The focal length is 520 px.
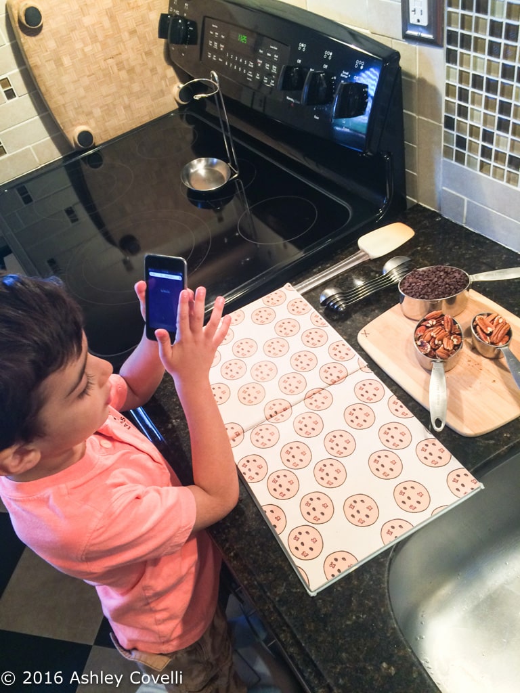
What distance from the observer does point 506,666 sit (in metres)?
0.67

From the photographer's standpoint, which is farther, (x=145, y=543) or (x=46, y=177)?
(x=46, y=177)

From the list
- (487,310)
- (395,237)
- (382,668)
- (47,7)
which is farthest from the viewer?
(47,7)

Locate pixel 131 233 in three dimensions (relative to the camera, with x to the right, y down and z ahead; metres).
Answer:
(-0.29, -0.26, 1.19)

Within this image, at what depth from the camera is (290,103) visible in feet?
3.50

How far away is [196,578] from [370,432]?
1.12 ft

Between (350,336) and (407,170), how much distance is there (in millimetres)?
393

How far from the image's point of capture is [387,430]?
0.71m

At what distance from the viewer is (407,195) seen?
3.46 feet

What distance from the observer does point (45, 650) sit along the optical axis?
1.42m

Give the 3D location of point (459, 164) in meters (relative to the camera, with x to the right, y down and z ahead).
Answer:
(0.34, -0.31, 0.89)

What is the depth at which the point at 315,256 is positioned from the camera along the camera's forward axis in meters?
0.98

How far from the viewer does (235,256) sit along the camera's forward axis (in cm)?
104

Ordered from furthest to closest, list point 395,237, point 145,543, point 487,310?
point 395,237 → point 487,310 → point 145,543

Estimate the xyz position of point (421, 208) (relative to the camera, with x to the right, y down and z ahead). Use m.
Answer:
(0.32, -0.27, 1.02)

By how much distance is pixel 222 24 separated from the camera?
1.18m

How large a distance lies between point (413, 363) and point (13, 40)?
1279mm

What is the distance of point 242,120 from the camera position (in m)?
1.33

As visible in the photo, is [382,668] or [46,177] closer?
[382,668]

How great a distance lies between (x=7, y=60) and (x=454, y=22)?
1112 millimetres

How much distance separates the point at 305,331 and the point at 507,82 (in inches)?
18.0

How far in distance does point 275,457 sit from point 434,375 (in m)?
0.25

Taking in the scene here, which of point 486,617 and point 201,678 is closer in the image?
point 486,617
